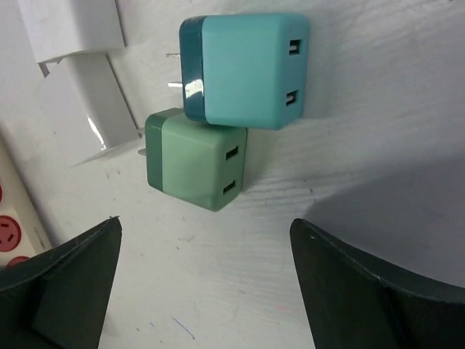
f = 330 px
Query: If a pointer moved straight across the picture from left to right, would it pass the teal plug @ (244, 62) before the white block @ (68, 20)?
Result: no
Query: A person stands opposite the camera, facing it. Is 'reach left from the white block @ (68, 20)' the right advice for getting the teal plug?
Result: yes
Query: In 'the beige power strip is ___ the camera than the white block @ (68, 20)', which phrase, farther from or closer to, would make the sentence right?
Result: farther from
